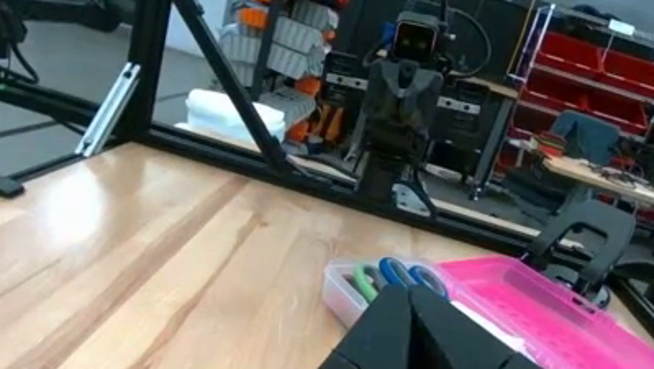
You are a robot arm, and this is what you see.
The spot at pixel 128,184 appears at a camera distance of 24.3 in.
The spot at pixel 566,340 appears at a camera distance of 19.9 in.
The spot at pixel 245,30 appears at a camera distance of 107.0 in.
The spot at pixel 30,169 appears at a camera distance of 22.9 in.
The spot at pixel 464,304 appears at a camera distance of 18.0 in.
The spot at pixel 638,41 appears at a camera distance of 162.0 in.
